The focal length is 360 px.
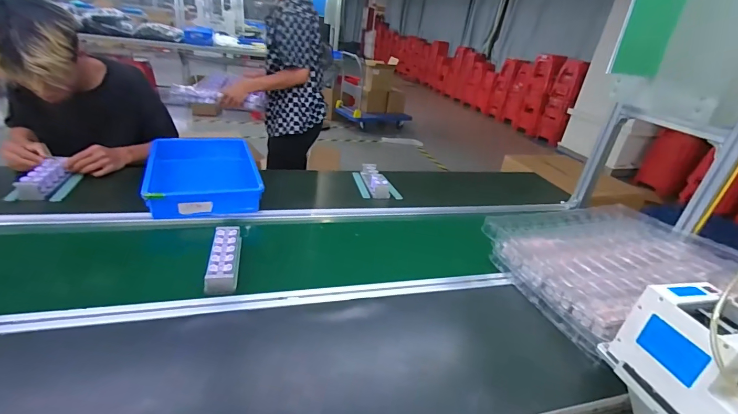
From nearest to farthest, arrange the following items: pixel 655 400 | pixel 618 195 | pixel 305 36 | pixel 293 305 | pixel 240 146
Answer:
pixel 655 400, pixel 293 305, pixel 240 146, pixel 305 36, pixel 618 195

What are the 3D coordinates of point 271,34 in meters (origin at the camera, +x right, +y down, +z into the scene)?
(-0.425, -0.751, 1.581)

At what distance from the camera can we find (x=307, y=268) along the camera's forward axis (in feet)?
3.187

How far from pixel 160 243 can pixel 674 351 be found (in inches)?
64.24

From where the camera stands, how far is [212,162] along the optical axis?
1276 millimetres

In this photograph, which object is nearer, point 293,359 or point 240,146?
point 293,359

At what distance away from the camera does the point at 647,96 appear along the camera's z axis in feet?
3.521

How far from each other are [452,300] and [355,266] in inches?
12.46

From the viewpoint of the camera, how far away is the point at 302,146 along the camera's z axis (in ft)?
5.800

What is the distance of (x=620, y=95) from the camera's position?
113.3cm

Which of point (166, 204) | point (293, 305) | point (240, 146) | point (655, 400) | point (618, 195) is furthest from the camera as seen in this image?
point (618, 195)

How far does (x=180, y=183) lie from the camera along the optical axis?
3.945ft

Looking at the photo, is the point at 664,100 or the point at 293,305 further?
the point at 664,100

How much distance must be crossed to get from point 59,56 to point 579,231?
1479 mm

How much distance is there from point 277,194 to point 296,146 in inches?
19.39

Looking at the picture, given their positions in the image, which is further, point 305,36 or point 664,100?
point 305,36

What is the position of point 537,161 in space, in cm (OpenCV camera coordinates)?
(110.7, -29.8, 238.9)

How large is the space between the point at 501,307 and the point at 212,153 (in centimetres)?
103.8

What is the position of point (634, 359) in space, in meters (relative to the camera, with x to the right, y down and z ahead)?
(0.416, 0.239, 0.570)

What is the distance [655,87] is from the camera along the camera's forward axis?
104.1 centimetres

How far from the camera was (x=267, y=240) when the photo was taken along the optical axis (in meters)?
0.968

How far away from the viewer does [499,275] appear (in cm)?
93.0

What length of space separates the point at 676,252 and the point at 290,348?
0.957m
